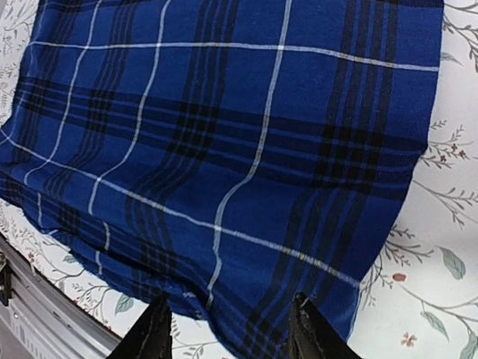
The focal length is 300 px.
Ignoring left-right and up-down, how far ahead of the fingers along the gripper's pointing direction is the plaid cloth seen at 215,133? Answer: Close to 0.125 metres.
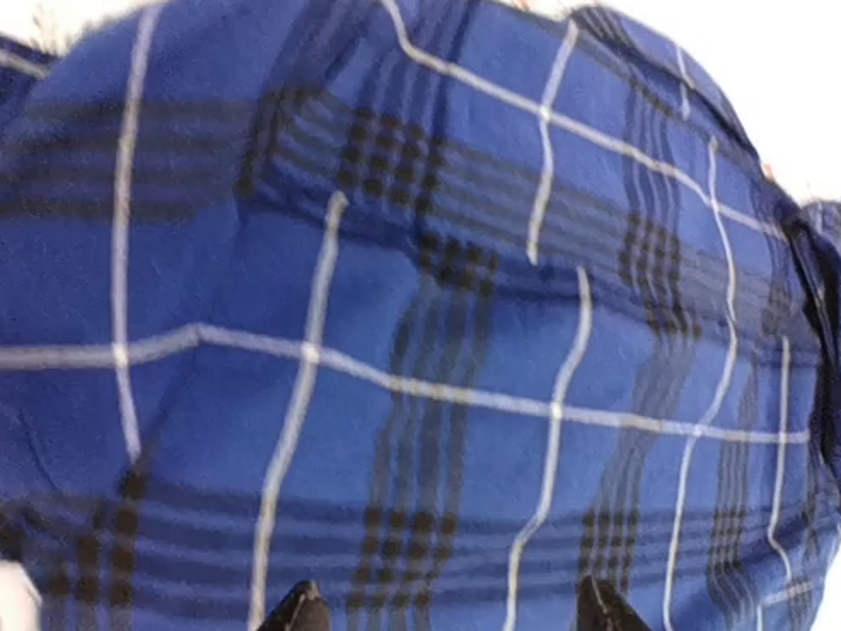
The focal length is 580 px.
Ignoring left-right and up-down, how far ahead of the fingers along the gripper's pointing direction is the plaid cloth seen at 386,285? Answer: Close to 0.118 metres.
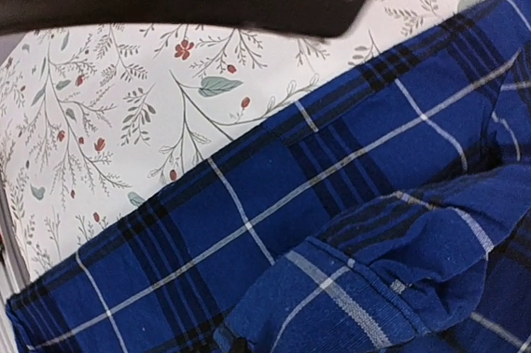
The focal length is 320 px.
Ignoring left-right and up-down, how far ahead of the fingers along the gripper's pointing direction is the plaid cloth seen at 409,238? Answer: Close to 0.015 metres.
